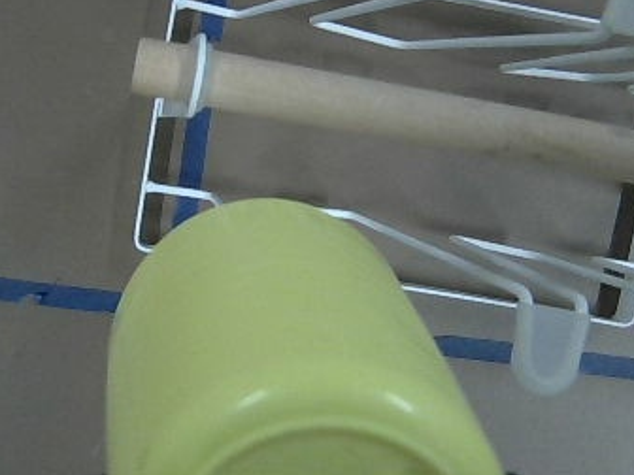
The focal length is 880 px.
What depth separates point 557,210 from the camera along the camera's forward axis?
1.345 feet

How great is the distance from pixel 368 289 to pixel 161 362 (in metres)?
0.042

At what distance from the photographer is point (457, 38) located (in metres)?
0.388

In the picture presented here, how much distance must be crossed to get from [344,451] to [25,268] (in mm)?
269

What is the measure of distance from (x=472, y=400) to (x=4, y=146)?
238 millimetres

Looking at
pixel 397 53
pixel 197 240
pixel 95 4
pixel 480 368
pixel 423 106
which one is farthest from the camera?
pixel 480 368

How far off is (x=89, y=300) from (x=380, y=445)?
26.6 centimetres

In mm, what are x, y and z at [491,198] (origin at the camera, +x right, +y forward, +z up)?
(78, 403, 18)

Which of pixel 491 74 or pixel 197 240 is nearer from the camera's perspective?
pixel 197 240

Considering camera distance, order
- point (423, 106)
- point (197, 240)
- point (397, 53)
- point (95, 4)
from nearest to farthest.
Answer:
point (197, 240)
point (423, 106)
point (95, 4)
point (397, 53)

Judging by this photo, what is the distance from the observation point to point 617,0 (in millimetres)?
241

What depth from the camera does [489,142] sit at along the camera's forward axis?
0.218 m

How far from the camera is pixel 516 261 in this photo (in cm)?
40.9

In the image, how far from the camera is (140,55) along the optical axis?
0.197 meters

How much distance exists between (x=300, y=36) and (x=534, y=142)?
0.586 feet

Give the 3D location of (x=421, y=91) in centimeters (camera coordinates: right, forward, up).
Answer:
(2.5, 21.7, 3.6)

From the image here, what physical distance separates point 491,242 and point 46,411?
0.211 m

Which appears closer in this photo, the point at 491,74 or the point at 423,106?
the point at 423,106

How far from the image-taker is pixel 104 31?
0.359m

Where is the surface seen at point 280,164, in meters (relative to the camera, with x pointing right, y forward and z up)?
(-0.016, 0.381, 0.032)

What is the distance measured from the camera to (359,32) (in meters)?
0.379

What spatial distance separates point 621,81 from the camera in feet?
1.338

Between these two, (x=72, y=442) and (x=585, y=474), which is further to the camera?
(x=585, y=474)
